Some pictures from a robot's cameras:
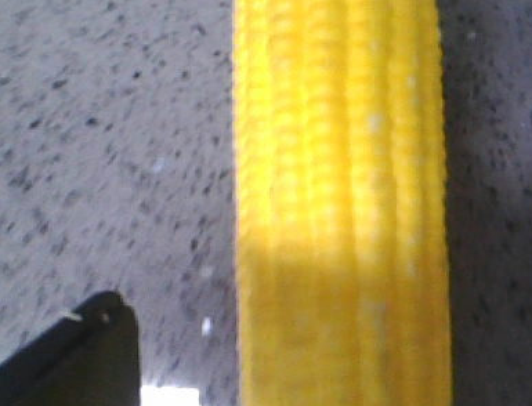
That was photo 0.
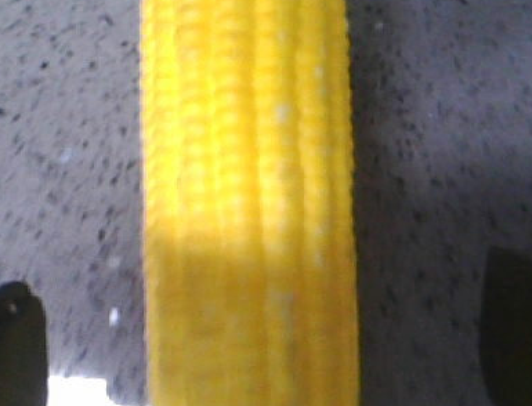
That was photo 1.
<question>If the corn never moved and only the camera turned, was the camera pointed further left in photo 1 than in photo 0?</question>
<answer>no</answer>
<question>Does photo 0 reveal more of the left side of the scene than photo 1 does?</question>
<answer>yes</answer>
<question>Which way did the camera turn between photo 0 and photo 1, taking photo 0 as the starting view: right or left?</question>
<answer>right</answer>
